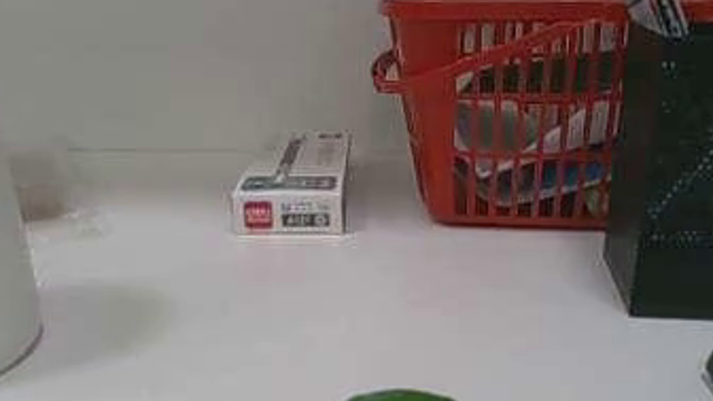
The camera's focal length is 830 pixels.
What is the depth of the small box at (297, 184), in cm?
43.8
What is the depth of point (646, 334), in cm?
32.1
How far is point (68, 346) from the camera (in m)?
0.32
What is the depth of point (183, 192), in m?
0.51
